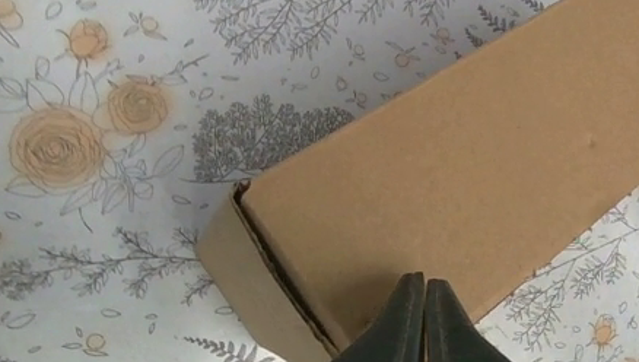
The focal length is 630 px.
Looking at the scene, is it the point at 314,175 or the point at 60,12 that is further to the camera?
the point at 60,12

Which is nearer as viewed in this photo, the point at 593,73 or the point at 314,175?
the point at 314,175

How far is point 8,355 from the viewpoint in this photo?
304 mm

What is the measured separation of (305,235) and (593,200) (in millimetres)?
82

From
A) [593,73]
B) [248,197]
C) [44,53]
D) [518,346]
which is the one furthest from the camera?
[518,346]

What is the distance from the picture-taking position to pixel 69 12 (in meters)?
0.34

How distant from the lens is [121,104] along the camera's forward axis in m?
0.33

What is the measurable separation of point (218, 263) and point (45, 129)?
0.11 meters

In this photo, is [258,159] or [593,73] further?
[258,159]

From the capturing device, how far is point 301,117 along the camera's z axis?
1.157 feet

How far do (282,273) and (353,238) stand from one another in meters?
0.02

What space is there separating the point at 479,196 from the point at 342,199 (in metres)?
0.04

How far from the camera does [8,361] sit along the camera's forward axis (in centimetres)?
30.3

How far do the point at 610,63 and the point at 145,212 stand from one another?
231 mm

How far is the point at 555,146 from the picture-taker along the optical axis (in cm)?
16.8

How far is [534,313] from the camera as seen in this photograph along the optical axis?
1.192ft

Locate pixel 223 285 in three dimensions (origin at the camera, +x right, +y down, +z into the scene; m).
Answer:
(-0.043, 0.049, 0.305)

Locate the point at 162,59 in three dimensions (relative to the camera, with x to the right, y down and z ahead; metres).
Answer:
(-0.077, -0.061, 0.342)

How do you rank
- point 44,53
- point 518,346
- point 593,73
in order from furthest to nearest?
point 518,346 → point 44,53 → point 593,73

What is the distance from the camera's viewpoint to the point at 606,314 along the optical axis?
0.37 meters

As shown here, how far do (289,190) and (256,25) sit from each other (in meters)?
0.22

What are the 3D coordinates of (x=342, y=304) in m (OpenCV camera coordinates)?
(0.006, 0.029, 0.149)

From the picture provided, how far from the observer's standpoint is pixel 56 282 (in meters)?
0.31
